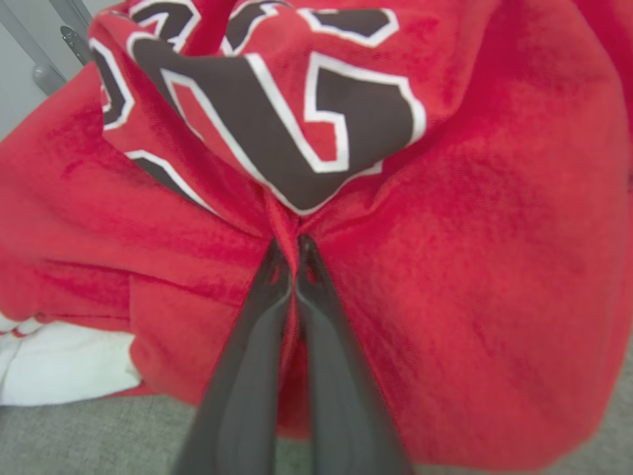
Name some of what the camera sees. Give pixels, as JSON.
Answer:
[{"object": "garment", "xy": [468, 277]}]

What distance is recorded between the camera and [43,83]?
0.450m

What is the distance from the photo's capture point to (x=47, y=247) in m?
0.098

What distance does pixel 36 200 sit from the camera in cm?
10.4

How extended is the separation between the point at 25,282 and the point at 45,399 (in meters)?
0.042

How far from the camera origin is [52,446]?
0.097m

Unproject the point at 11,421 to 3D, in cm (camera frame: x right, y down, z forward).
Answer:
(-11.2, 6.8, 10.4)

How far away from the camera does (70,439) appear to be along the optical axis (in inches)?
3.83

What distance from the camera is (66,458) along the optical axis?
9.5cm

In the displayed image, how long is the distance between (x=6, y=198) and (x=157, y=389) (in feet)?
0.293

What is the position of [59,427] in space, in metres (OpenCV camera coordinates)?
(-0.088, 0.066, 0.100)

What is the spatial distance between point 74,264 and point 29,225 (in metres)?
0.022

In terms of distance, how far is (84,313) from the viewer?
0.332ft

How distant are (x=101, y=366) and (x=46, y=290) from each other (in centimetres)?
3.2

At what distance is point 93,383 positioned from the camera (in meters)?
0.096
